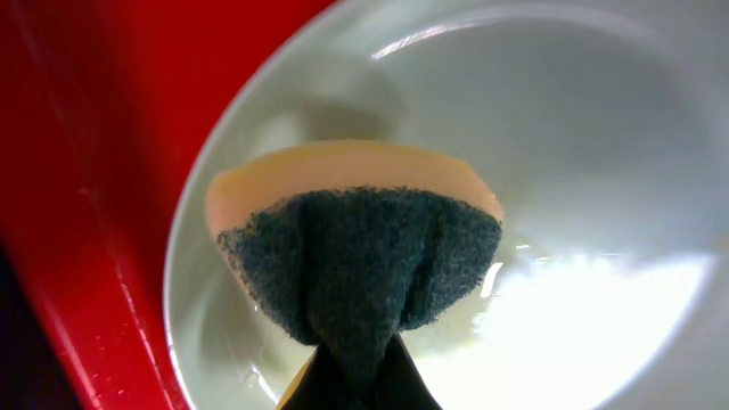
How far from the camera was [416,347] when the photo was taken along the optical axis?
11.3 centimetres

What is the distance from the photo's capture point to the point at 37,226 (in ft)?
0.328

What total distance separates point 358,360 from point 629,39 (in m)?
0.100

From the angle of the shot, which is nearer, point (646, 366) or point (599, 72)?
point (599, 72)

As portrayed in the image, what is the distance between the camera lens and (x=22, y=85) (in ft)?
0.292

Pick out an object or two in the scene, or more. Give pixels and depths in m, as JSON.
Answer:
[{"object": "sponge", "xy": [354, 262], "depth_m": 0.070}]

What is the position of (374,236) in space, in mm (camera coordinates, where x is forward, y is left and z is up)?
(71, -2, -6)

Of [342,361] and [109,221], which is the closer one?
[342,361]

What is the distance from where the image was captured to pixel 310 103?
88 millimetres

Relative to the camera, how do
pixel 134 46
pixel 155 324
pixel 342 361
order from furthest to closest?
pixel 155 324 → pixel 134 46 → pixel 342 361

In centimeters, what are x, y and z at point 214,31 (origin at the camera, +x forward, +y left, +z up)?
(8.9, 3.6, 4.2)

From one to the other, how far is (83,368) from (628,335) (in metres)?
0.175

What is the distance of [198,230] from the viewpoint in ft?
0.318

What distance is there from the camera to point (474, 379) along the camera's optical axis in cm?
11.9

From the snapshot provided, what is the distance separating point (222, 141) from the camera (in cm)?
8.9

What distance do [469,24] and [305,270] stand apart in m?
0.068

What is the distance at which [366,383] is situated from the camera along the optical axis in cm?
6.9

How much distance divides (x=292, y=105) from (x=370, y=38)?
0.078 ft
